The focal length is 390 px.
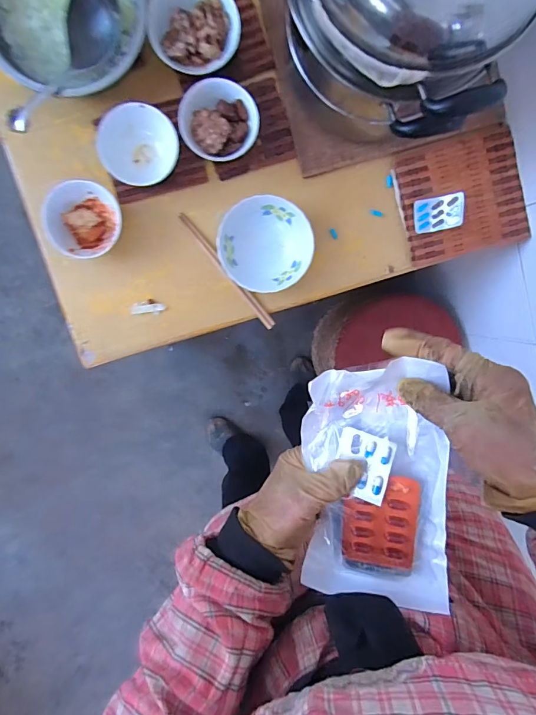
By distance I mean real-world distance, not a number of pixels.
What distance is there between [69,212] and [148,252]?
0.416ft

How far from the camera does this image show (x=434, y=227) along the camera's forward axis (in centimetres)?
64.6

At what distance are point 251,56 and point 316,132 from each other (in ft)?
0.498

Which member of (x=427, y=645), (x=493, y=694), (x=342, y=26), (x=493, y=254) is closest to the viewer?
(x=493, y=694)

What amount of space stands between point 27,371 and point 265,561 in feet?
3.405

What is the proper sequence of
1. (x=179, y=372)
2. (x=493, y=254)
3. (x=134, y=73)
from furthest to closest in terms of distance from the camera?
1. (x=179, y=372)
2. (x=493, y=254)
3. (x=134, y=73)

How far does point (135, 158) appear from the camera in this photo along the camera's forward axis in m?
0.604

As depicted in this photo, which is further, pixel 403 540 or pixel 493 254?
pixel 493 254

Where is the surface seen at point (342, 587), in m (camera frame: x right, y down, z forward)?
(0.064, 0.196, 0.336)

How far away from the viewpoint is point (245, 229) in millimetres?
622

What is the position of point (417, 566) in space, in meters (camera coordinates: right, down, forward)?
(0.124, 0.172, 0.324)

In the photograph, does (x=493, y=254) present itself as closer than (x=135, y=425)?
Yes

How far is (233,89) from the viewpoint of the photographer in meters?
0.567

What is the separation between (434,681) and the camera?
7.98 inches

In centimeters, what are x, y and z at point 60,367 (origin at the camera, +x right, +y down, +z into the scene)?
(-58.7, 2.9, 111.4)

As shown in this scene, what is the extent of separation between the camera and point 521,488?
251 mm

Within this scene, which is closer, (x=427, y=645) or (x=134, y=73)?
(x=427, y=645)

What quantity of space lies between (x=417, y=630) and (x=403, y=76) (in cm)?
52.4

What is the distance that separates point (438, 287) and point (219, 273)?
1.762ft

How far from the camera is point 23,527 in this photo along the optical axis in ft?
3.725

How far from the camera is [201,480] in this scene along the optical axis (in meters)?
1.180

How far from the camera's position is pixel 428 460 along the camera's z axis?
1.010 ft

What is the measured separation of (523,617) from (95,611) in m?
1.293
